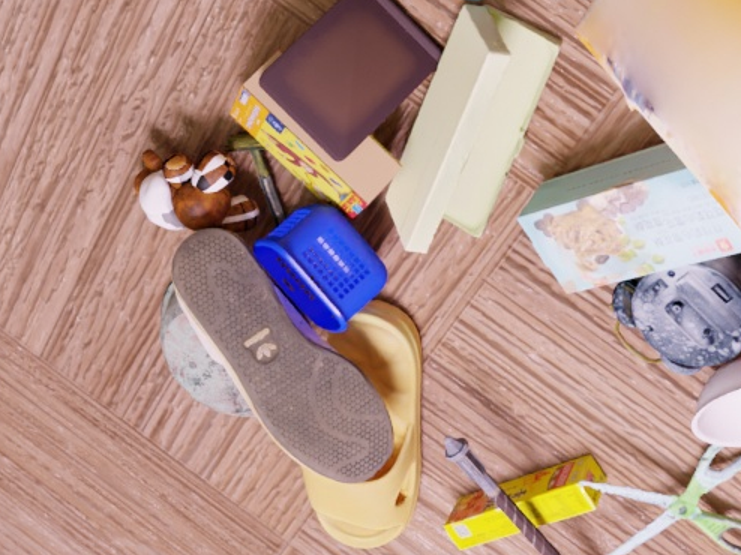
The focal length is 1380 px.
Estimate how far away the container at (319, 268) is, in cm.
109.0
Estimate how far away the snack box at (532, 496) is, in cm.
116.4
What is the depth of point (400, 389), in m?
1.139
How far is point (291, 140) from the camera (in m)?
1.029
